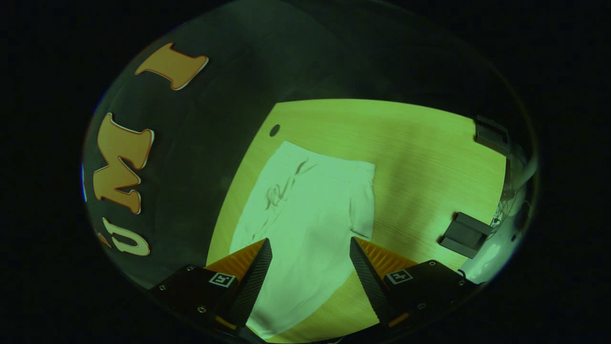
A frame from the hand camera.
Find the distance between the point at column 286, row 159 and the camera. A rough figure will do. 38 cm
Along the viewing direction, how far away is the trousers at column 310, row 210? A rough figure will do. 27 cm
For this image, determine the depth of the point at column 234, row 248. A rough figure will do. 41 cm
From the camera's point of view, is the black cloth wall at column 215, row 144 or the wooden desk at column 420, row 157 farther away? the black cloth wall
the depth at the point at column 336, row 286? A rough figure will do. 19 cm
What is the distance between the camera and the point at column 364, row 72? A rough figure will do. 52 cm
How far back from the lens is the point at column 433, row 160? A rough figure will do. 17 cm
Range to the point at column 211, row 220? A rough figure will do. 58 cm
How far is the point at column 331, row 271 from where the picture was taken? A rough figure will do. 20 cm
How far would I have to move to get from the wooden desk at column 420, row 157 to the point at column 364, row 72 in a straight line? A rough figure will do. 62 cm
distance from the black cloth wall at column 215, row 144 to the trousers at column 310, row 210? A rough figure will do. 45 cm
